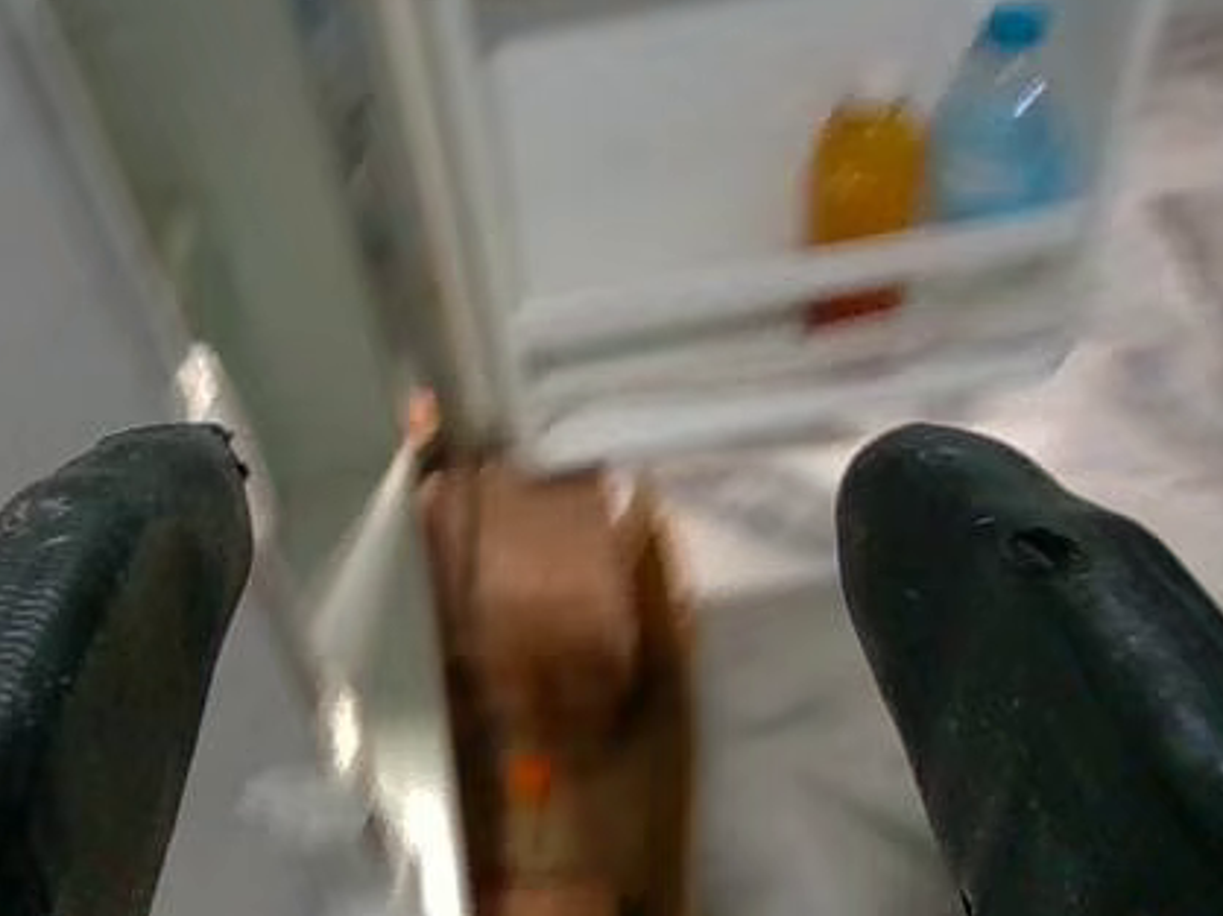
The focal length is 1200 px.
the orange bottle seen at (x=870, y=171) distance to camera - 61.2cm.
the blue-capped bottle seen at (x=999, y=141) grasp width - 5.9cm.
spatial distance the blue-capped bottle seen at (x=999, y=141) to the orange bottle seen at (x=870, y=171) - 6.3cm.
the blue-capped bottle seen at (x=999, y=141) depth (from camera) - 59.8cm.
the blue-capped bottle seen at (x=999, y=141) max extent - 9.5cm.
